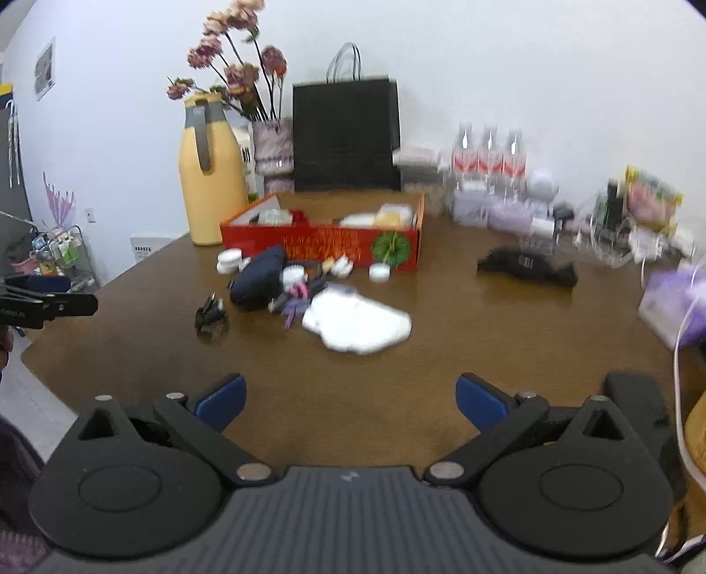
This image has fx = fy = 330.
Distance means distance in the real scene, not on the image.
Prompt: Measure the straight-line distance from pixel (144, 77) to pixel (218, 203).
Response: 85.8 cm

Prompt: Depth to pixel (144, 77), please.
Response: 83.1 cm

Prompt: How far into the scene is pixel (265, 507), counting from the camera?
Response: 4.6 cm

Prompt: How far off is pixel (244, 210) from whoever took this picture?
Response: 57.7 cm

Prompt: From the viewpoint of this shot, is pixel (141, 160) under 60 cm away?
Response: No

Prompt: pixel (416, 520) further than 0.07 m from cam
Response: No

